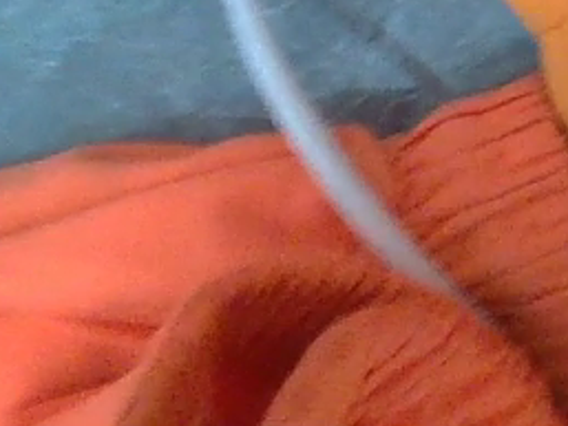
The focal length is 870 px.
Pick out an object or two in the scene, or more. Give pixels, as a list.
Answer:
- white drawstring (321, 135)

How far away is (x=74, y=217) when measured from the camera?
18.8 cm

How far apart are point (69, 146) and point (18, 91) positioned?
0.057ft

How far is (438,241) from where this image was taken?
0.474 feet

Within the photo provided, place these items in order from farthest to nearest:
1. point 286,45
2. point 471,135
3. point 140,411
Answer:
point 286,45 > point 471,135 > point 140,411

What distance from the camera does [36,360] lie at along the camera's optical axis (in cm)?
20.5

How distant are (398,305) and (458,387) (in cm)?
1.7

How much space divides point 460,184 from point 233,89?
58 millimetres

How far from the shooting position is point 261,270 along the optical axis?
13.0 centimetres

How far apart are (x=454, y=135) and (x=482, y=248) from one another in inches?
0.76

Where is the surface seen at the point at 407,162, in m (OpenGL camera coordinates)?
(0.022, 0.009, -0.148)

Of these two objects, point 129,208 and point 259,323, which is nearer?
point 259,323

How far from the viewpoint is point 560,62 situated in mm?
124

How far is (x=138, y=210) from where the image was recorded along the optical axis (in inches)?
7.11

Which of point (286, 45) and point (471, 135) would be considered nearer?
point (471, 135)

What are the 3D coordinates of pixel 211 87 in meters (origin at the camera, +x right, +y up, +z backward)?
(-0.014, 0.026, -0.180)

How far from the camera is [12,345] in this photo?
207 mm

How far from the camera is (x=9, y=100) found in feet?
0.674
